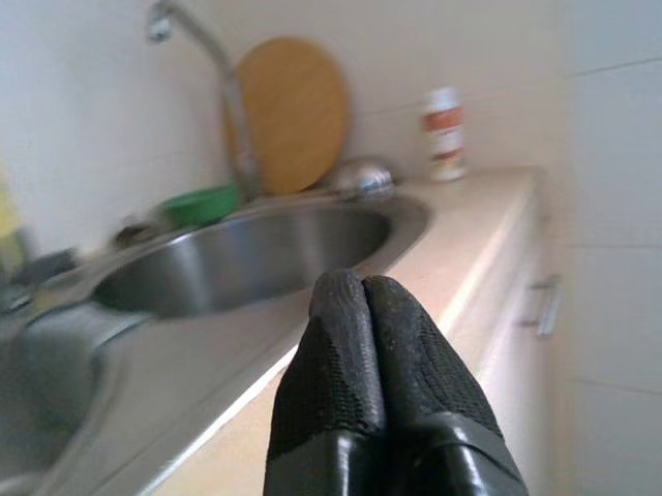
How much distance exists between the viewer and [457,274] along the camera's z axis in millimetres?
317

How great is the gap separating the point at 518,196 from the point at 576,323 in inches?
12.09

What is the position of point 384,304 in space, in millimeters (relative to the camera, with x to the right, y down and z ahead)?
(9, 11, 78)

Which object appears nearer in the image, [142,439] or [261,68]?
[142,439]

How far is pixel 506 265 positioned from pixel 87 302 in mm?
411

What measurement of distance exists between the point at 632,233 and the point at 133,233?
0.713 meters

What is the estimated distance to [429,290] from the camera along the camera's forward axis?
299 mm

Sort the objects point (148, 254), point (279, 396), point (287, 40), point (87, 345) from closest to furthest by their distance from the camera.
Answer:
point (279, 396)
point (87, 345)
point (148, 254)
point (287, 40)

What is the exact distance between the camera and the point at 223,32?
32.61 inches

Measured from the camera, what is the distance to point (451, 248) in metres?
0.371

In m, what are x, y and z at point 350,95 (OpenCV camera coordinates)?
(0.028, -0.266, 0.745)

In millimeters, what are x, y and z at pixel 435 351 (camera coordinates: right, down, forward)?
(16, 17, 67)

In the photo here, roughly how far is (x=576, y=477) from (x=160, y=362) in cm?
85.2

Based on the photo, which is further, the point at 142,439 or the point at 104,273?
the point at 104,273

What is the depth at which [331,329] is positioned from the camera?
70 millimetres

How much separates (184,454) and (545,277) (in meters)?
0.553

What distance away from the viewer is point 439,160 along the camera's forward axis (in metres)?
0.614

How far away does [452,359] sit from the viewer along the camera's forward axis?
6.7 centimetres

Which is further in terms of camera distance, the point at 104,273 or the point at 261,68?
the point at 261,68

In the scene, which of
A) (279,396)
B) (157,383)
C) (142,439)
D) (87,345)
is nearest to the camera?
(279,396)

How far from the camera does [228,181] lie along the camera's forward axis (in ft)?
2.813

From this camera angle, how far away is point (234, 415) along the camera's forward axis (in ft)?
0.674

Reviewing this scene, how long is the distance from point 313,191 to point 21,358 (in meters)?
0.502
